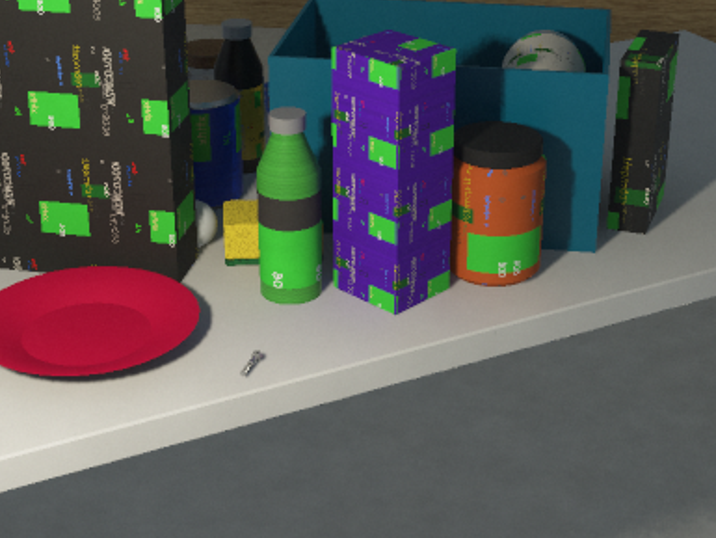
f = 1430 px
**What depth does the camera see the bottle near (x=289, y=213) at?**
I'd say 1.18 m.

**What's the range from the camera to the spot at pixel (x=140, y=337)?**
About 1.16 m.

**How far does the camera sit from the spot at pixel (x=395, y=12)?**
1.44 m or so.

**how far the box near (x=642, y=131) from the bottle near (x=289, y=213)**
Just about 0.34 m.

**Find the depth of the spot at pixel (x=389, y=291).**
Approximately 1.19 m.

